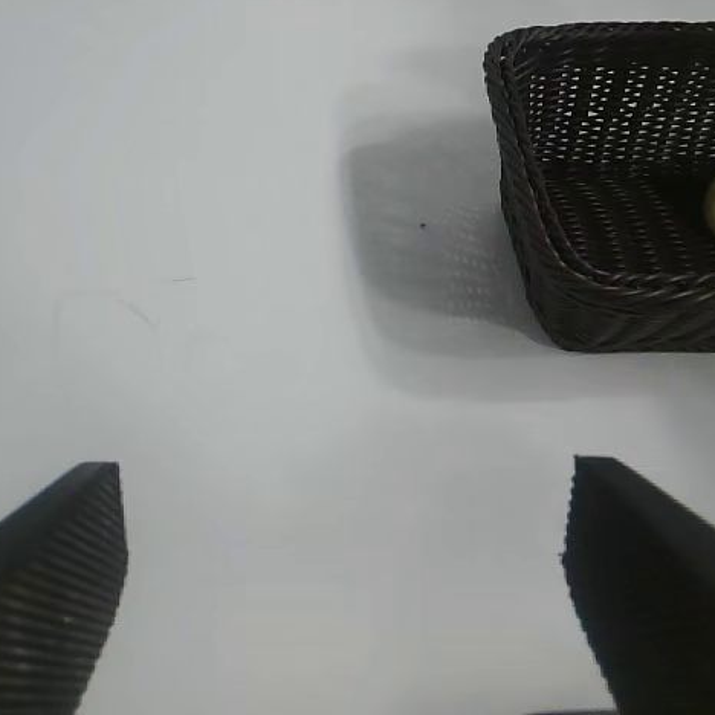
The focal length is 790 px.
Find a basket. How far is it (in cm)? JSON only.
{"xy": [527, 165], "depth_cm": 39.4}
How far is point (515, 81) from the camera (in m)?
0.423
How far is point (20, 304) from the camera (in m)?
0.439
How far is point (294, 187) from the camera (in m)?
0.509
